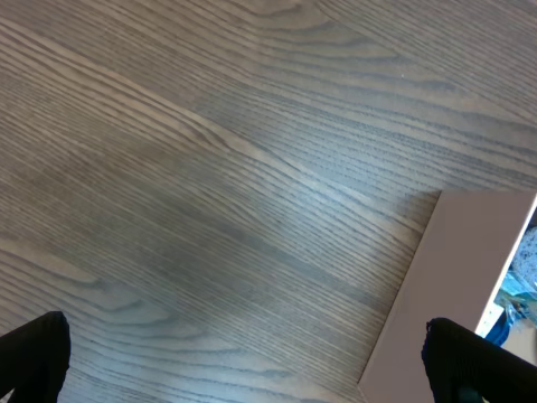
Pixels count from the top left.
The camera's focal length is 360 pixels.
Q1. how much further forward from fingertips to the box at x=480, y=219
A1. The box at x=480, y=219 is 14.2 centimeters ahead.

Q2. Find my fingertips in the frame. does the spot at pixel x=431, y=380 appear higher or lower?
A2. In the frame, the spot at pixel x=431, y=380 appears lower than the fingertips.

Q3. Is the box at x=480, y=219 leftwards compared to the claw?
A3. Nope.

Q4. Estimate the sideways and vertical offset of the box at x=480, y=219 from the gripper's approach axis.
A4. Move 15.5 centimeters to the right and 4.5 centimeters down.

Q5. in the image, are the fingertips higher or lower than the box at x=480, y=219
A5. The fingertips are lower in the image.

